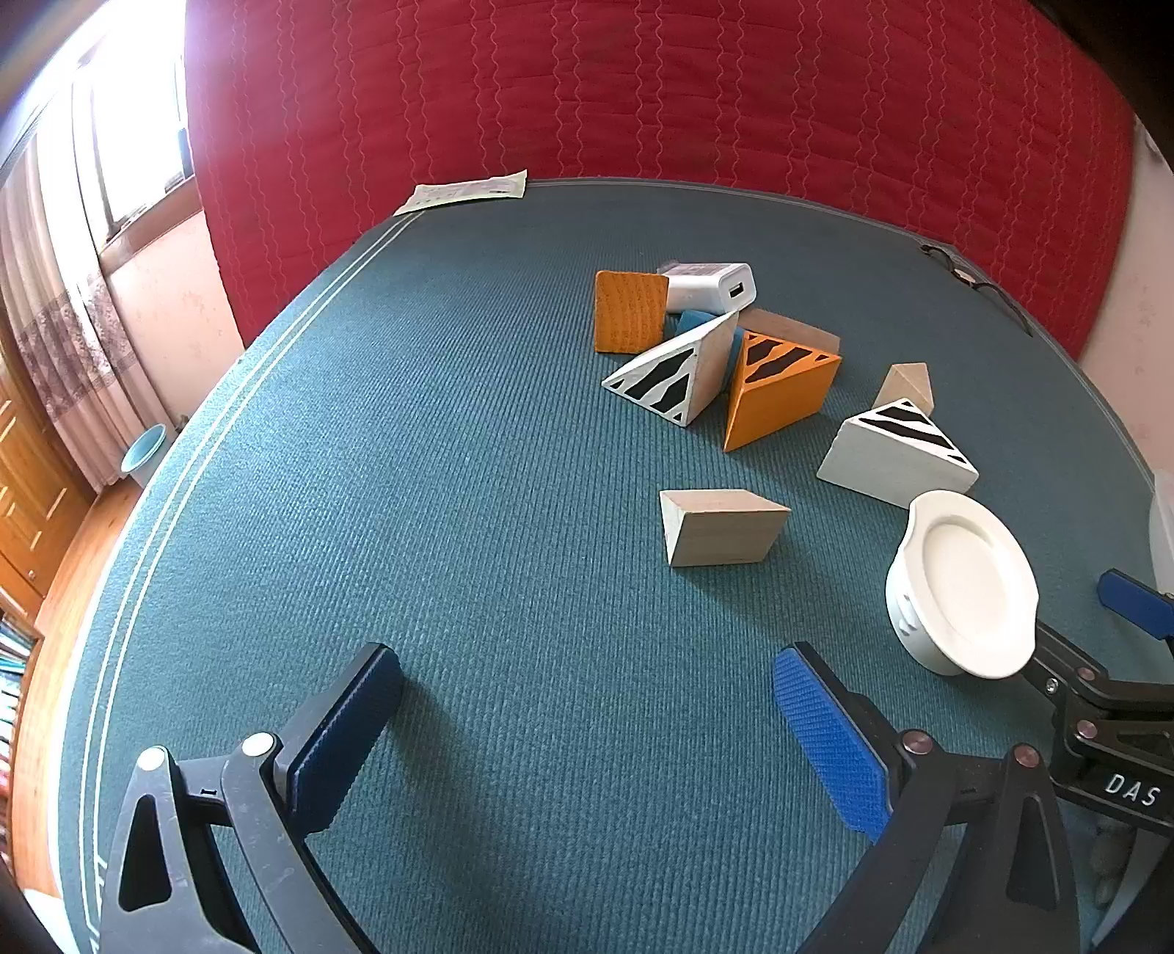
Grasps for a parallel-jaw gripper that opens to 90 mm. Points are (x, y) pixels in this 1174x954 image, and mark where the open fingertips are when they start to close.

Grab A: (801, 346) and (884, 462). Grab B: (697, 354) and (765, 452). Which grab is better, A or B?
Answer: B

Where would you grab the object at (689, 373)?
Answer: [[631, 407], [841, 401]]

